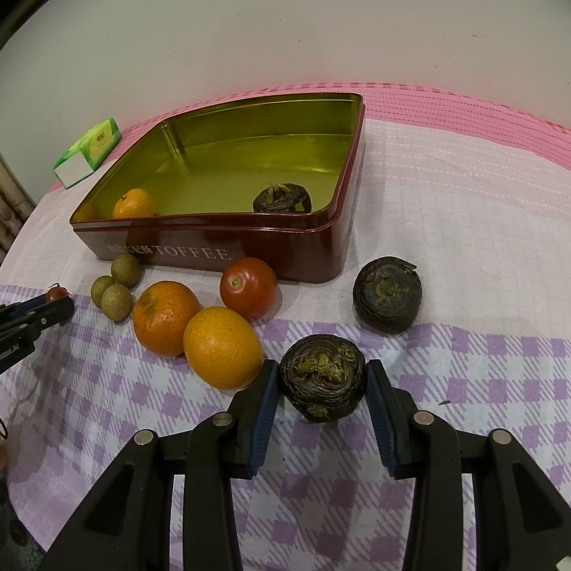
<question>To pick up the dark wrinkled fruit at (321, 369), how wide is it across? In cm, please. Round it.</question>
<answer>4 cm</answer>
<question>From the camera, how far is the dark round fruit at (290, 197)? In cm, please. Round it.</question>
<answer>16 cm</answer>
<question>I want the one farther from the camera, the bigger tomato at (248, 282) or the dark wrinkled fruit at (321, 369).</question>
<answer>the bigger tomato</answer>
